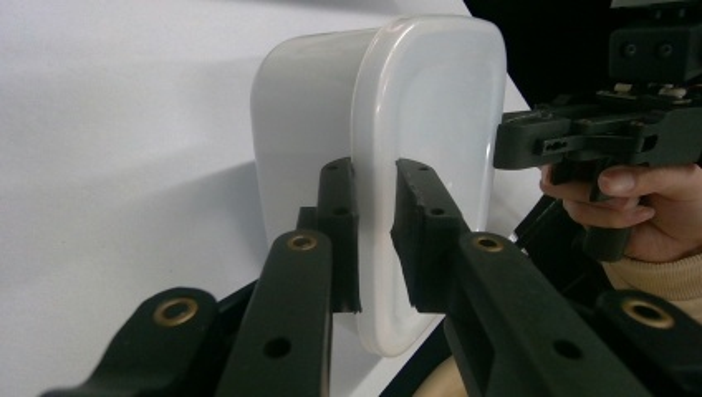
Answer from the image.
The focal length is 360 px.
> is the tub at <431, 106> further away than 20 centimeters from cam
Nope.
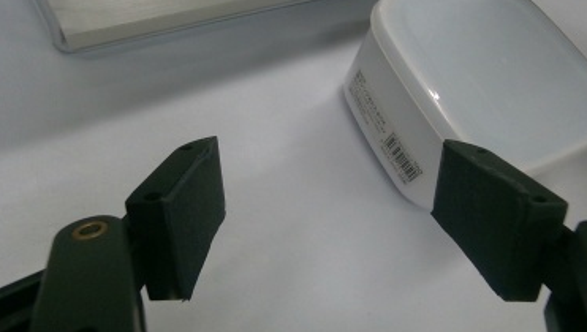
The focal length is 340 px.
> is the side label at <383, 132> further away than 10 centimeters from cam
Yep.
